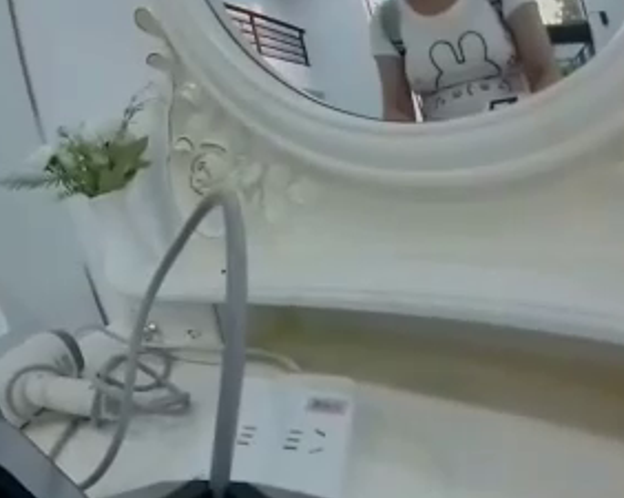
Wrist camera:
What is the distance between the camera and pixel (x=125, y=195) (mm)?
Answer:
~431 mm.
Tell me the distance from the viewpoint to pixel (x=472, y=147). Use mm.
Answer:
~246 mm.
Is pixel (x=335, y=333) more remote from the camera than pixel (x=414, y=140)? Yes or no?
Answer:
Yes.
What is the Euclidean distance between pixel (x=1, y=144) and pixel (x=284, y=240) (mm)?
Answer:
~773 mm.
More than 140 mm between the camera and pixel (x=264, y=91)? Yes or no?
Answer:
Yes.
